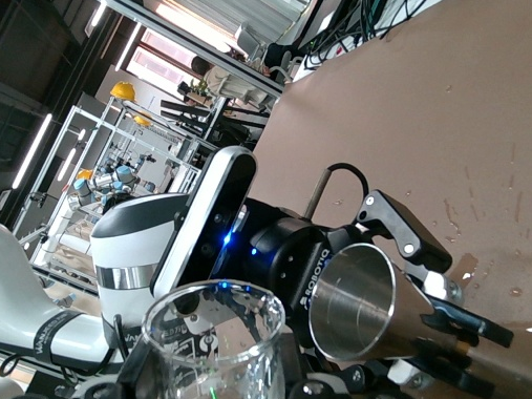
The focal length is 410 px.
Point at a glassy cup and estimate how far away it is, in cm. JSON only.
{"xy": [214, 330], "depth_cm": 16.3}
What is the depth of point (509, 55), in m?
0.416
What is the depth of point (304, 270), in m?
0.277
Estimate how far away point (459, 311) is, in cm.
17.8
